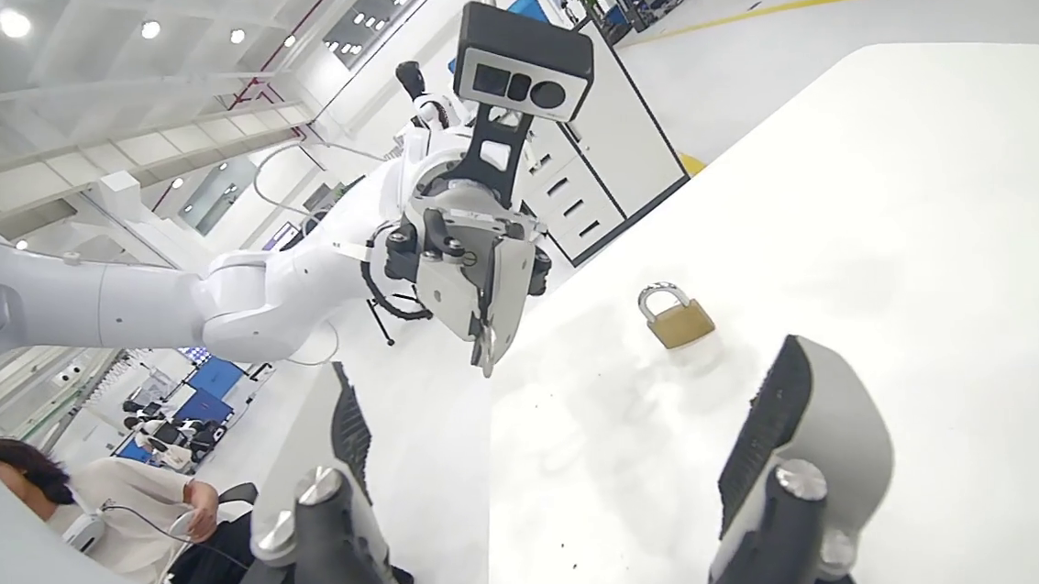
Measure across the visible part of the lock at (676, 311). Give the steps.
True size: about 4.2 cm
Endpoints: (650, 331), (693, 299)
Size in the image = sqrt((693 - 650)^2 + (331 - 299)^2) = 54 px
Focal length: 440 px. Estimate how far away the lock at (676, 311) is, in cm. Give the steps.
Distance from the camera = focal length * true size / size in the image = 440 * 4.2 / 54 = 34.2 cm
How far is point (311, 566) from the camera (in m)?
0.070
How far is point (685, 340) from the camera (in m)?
0.365
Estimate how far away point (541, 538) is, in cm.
33.9
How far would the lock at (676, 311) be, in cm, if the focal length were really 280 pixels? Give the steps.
Distance from the camera = focal length * true size / size in the image = 280 * 4.2 / 54 = 21.8 cm
